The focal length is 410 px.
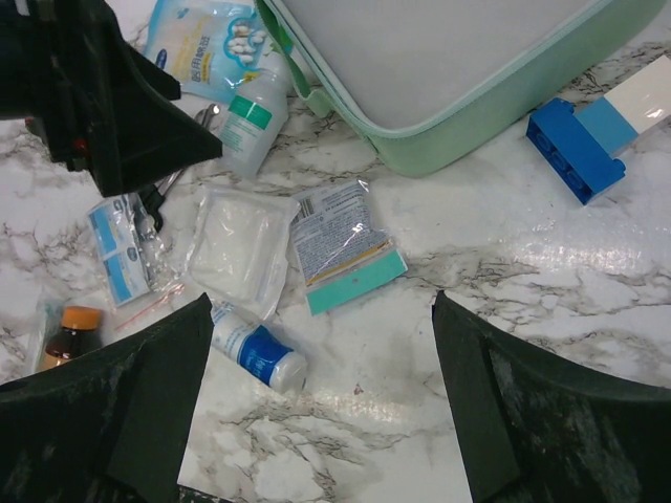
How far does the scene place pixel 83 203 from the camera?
43.1 centimetres

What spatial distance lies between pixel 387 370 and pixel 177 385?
209mm

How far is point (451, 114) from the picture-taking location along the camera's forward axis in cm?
22.6

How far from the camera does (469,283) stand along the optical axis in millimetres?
290

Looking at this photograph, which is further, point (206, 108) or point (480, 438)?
point (206, 108)

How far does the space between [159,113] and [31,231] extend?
33.1cm

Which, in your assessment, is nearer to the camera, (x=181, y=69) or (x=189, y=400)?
(x=189, y=400)

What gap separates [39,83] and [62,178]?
0.292 meters

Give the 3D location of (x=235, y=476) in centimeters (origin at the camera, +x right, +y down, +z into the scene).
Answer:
(-8.5, 18.4, 33.7)

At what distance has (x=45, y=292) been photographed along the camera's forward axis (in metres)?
0.436

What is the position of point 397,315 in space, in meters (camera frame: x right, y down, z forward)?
(0.044, 0.046, 0.305)

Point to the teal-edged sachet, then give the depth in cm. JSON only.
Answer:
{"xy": [346, 246], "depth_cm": 30.6}

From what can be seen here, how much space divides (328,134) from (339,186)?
55mm

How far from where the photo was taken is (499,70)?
22.1 centimetres

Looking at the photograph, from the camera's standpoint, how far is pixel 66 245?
0.433 m

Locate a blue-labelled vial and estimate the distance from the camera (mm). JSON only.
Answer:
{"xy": [260, 351], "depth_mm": 308}

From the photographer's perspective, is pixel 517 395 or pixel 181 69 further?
pixel 181 69

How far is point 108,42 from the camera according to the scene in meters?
0.186

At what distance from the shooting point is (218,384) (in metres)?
0.351
